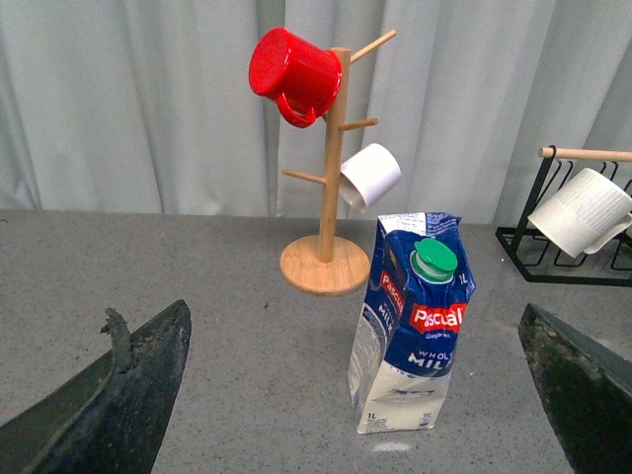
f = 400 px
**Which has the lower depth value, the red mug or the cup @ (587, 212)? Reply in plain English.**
That's the red mug.

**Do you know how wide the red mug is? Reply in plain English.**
I'd estimate 9.3 centimeters.

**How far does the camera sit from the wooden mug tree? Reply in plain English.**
The wooden mug tree sits about 56.2 centimeters away.

